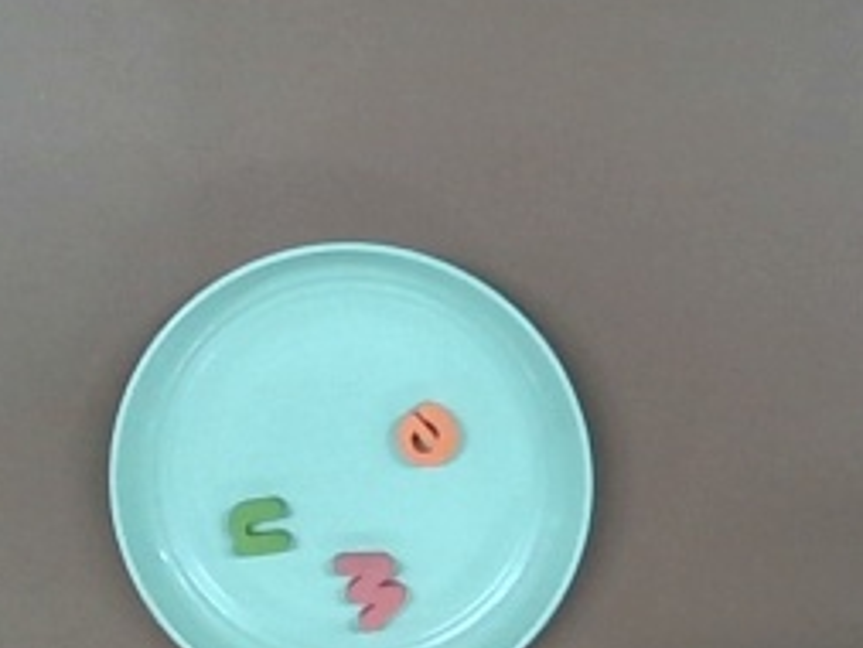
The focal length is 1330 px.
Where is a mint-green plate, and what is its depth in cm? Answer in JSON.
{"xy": [271, 390], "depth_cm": 56.0}
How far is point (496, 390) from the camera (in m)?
0.556
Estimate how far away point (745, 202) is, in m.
0.549
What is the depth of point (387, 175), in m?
0.551
